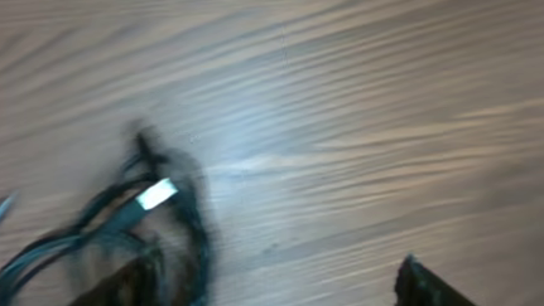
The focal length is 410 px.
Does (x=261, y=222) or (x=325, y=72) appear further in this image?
(x=325, y=72)

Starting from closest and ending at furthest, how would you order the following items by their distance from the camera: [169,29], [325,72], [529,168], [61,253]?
[61,253]
[169,29]
[325,72]
[529,168]

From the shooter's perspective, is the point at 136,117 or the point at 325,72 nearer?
the point at 136,117

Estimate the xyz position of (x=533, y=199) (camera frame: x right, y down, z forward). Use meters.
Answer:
(0.240, 0.043, 0.370)

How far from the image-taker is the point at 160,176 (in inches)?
11.80

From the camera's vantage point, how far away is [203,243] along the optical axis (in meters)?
0.30

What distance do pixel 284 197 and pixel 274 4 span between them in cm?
15.9

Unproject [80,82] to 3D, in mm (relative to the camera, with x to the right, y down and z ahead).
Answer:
(-138, -51, 297)

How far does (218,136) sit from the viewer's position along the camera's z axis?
31.4 centimetres

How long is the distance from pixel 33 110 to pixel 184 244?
0.466 feet

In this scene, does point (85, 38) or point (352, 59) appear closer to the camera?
point (85, 38)

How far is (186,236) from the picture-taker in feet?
0.99

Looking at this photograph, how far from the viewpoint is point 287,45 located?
1.097 feet

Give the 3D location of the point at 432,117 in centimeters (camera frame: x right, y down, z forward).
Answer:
(14.1, -3.1, 35.7)

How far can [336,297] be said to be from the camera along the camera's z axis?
1.050 ft

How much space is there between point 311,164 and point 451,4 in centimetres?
20.9

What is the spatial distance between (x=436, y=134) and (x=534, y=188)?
111 millimetres

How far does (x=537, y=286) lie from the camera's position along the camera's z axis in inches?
14.18

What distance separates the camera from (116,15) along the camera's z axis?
308mm

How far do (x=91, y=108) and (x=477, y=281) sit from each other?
0.34 metres

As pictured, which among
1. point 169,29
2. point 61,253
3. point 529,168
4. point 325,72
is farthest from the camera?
point 529,168

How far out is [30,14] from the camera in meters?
0.29

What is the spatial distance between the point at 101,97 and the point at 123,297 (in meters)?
0.25
